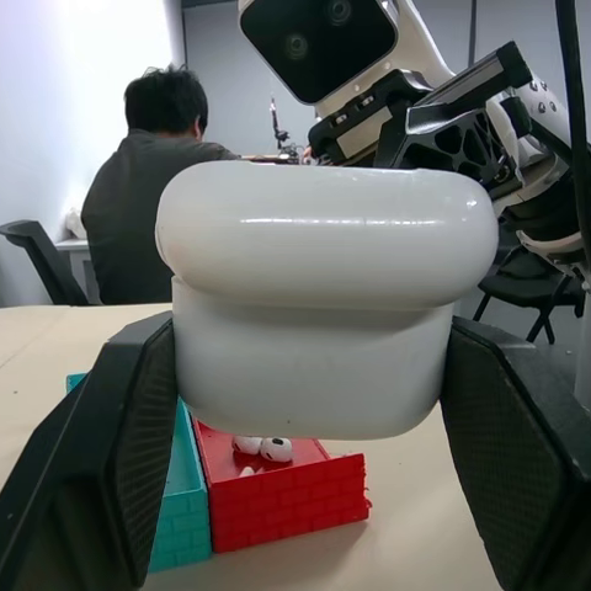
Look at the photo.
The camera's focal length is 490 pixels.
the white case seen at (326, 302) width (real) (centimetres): 5
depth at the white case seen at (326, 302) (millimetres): 80
